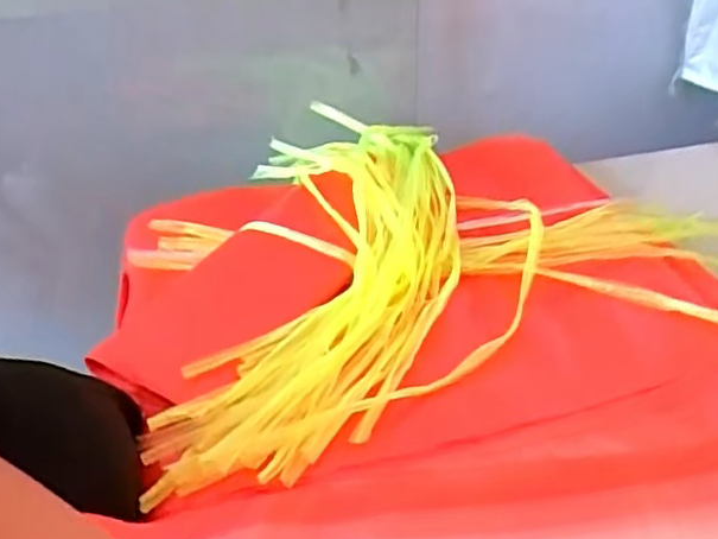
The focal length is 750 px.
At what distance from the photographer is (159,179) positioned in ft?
3.440

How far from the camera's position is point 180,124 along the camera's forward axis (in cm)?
96.0

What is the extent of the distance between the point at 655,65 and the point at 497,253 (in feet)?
2.195

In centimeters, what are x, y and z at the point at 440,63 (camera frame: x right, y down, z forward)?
(11.3, -28.7, 104.2)

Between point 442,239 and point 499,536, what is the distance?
0.327m

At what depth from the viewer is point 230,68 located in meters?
0.932

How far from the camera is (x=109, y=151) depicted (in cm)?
103.4

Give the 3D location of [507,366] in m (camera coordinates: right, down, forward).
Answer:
(0.107, 0.070, 0.546)

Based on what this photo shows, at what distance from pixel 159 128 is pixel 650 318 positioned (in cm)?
67.2

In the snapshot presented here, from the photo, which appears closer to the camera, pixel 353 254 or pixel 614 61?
pixel 353 254

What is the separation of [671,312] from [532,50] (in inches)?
24.85

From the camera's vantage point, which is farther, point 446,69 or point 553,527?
point 446,69

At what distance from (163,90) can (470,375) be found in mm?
595

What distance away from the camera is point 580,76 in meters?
1.168

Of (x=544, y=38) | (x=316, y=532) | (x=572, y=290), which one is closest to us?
(x=316, y=532)

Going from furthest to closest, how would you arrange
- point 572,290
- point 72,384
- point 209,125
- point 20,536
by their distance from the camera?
point 209,125 > point 572,290 > point 72,384 > point 20,536

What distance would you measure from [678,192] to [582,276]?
35.0 centimetres

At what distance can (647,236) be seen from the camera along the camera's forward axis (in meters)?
0.622

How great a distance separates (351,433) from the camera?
47.8 centimetres

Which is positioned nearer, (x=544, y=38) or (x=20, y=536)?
(x=20, y=536)

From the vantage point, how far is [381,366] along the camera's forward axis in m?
0.529

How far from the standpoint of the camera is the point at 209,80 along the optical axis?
920 millimetres

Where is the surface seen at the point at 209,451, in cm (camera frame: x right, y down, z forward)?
(-9.3, 11.3, 46.2)
